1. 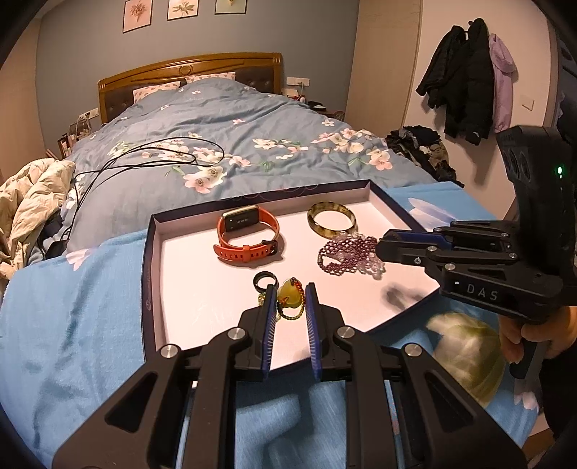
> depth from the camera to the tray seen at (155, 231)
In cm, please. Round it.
21
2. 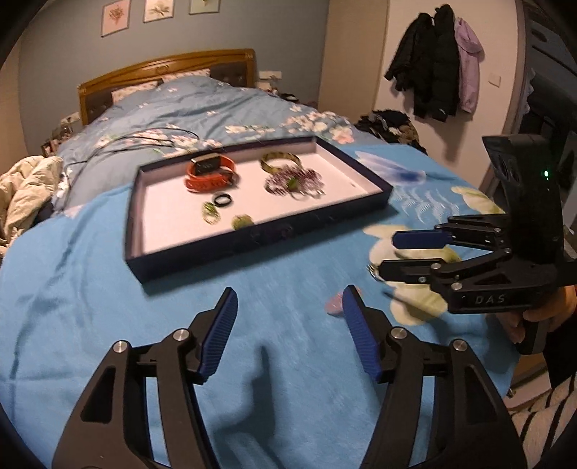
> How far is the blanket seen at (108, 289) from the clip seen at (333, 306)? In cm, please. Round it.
20
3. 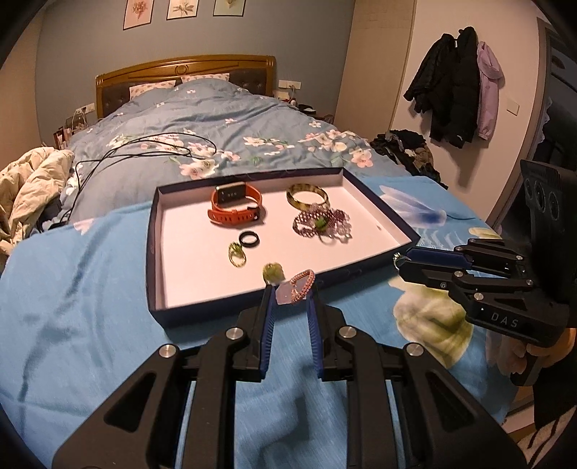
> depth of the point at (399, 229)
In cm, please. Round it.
28
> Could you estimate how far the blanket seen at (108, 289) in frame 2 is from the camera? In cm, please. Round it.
15
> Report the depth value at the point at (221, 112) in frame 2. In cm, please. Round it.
100
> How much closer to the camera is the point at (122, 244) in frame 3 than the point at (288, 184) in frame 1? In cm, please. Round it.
29
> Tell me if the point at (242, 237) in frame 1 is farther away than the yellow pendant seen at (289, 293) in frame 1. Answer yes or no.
yes
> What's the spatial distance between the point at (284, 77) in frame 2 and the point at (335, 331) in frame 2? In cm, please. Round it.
263
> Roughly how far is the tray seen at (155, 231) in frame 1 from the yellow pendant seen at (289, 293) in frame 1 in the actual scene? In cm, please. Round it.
18
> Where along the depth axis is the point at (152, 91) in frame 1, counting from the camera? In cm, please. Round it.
133
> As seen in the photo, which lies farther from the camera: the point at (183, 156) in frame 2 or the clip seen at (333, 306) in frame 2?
point at (183, 156) in frame 2
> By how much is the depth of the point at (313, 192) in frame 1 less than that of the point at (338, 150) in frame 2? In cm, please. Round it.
5
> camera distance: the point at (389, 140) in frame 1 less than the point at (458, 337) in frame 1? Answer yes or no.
no
